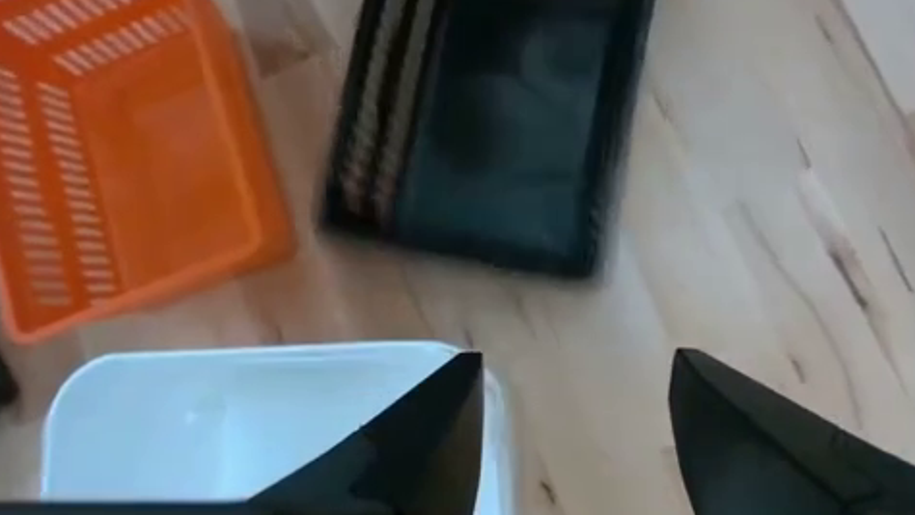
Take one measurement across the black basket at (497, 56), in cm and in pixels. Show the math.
Actual size ≈ 12.6 cm
Edge pixels: (354, 48), (633, 104)
Size in pixels = √((633 − 354)² + (104 − 48)²) = 285 px
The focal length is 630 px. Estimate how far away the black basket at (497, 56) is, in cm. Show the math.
Depth = focal length × actual size / size in pixels = 630 × 12.6 / 285 = 27.9 cm
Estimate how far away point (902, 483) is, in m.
0.062
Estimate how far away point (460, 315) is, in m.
0.285
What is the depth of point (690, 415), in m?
0.095
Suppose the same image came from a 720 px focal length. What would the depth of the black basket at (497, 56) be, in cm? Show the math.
Depth = focal length × actual size / size in pixels = 720 × 12.6 / 285 = 31.8 cm
